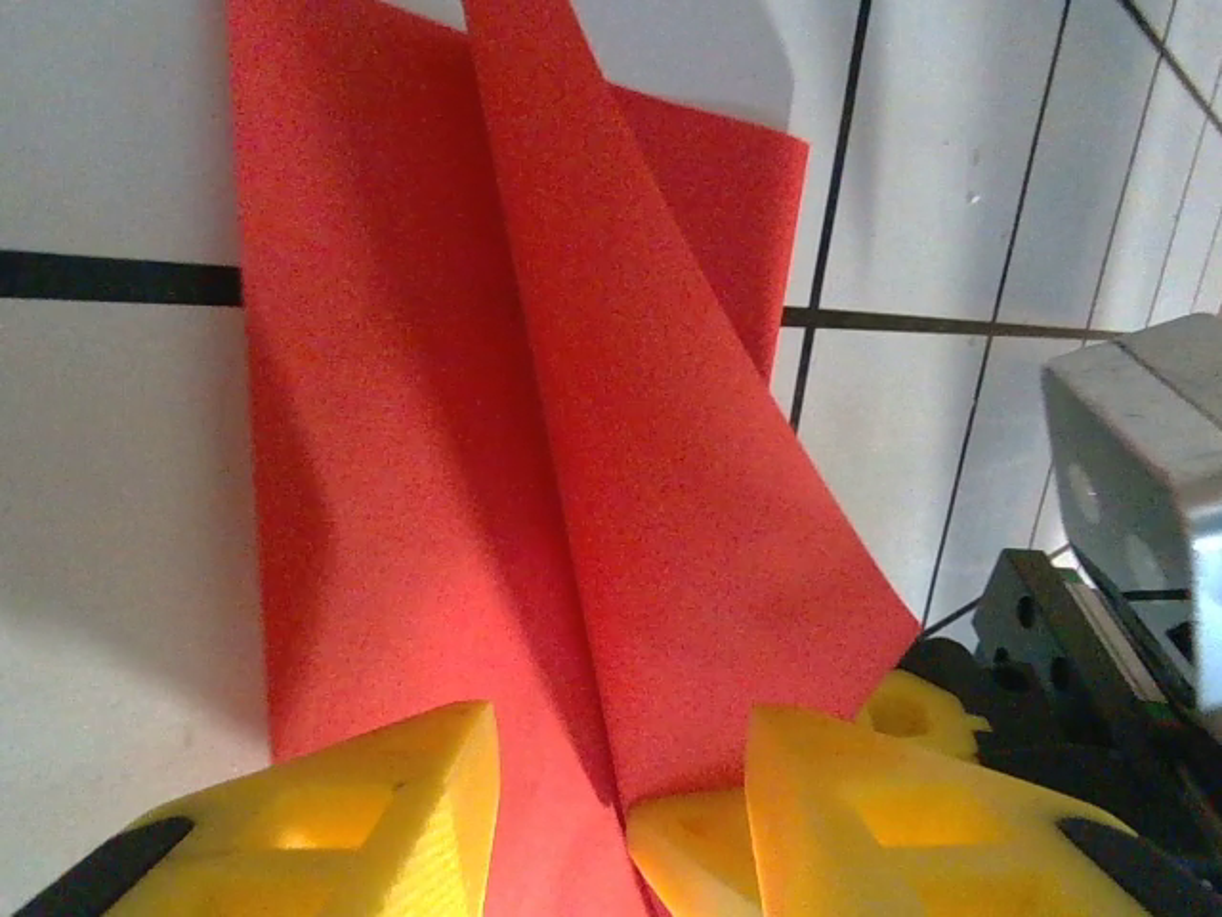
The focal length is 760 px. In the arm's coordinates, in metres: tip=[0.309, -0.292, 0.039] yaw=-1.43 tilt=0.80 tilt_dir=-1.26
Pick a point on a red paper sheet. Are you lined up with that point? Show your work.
Red paper sheet: at (516, 277)
Going straight down, the gripper lands at: (482, 648)
Offset right in the picture ≈ 0.009 m
Offset up in the picture ≈ 0.053 m
Picture right, in the arm's axes = (cos(yaw), sin(yaw)) = (cos(-1.43), sin(-1.43)) = (0.140, -0.990)
Picture up, in the arm's axes = (-sin(yaw), cos(yaw)) = (0.990, 0.140)
Move = offset right * picture right + offset up * picture up = 0.009 * (0.140, -0.990) + 0.053 * (0.990, 0.140) = (0.054, -0.001) m
Target = tip + move = (0.309, -0.292) + (0.054, -0.001) = (0.363, -0.293) m
Distance to move = sqrt(0.054^2 + (-0.001)^2) = 0.054 m
Lined up (within 0.02 m)? 0.054 >= 0.02, so no
